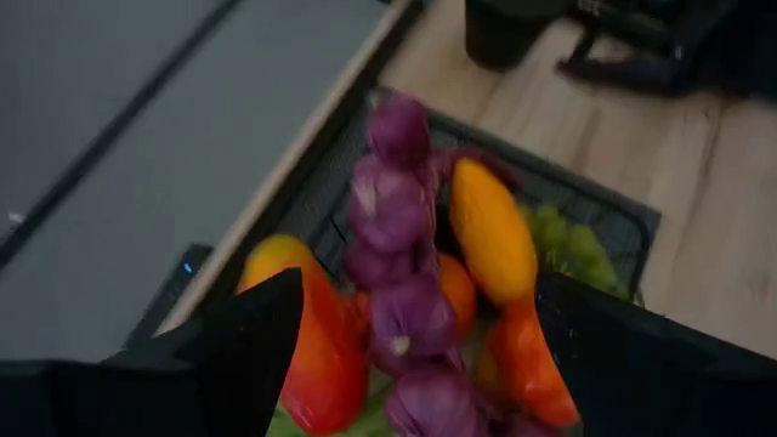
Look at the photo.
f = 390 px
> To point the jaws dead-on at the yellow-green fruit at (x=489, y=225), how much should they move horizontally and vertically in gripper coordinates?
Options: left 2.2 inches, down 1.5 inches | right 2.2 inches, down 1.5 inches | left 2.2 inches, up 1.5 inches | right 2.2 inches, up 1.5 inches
right 2.2 inches, down 1.5 inches
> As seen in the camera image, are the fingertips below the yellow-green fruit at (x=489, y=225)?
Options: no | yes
yes
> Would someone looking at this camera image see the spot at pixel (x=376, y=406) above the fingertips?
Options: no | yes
no
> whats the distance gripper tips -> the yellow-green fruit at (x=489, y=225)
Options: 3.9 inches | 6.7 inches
6.7 inches
